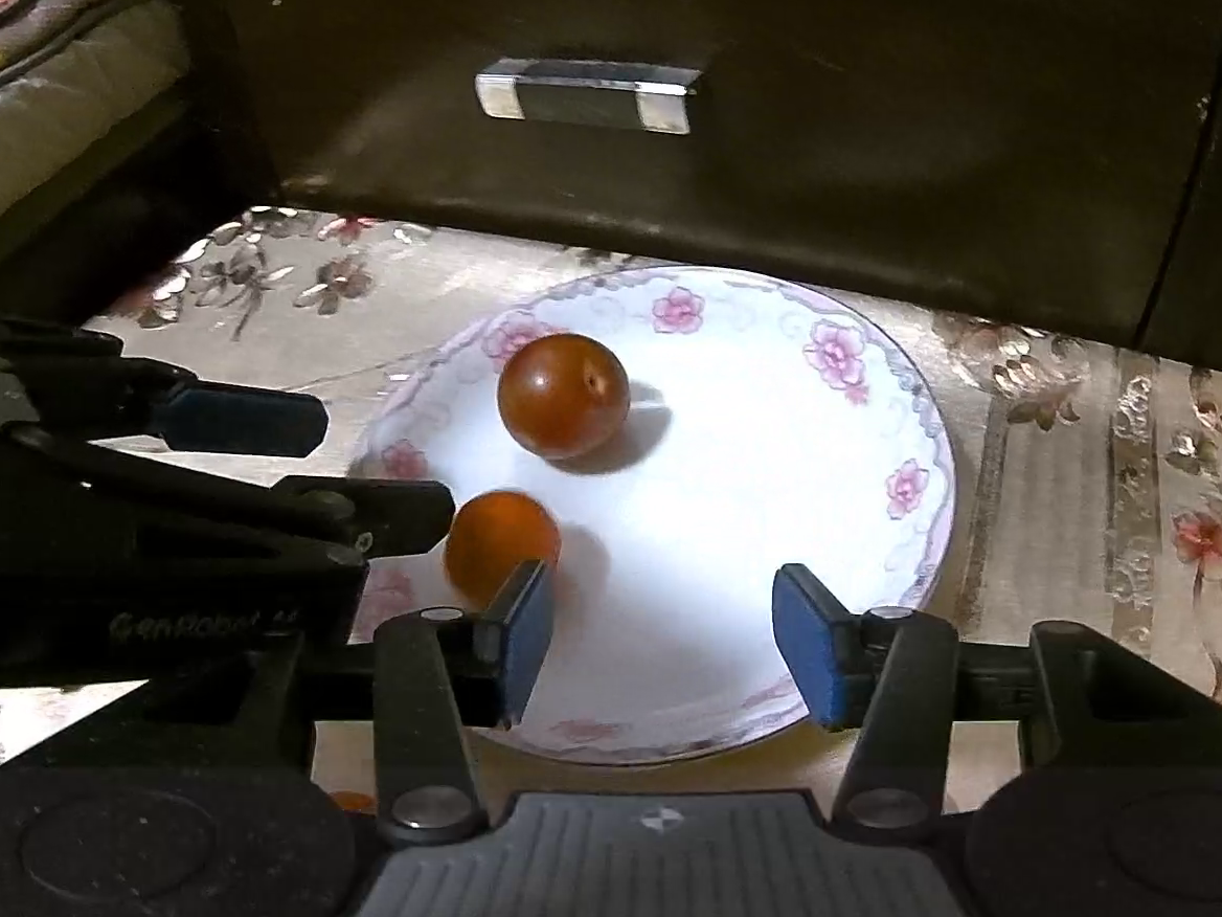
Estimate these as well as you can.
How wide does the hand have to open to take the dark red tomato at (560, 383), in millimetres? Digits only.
41

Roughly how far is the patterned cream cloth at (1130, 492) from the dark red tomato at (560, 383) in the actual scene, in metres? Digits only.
0.190

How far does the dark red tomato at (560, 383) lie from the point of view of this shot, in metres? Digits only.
0.233

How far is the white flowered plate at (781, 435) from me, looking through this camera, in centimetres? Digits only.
25.0

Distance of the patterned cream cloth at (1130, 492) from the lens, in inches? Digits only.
8.8

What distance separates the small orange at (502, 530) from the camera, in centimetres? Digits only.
20.8

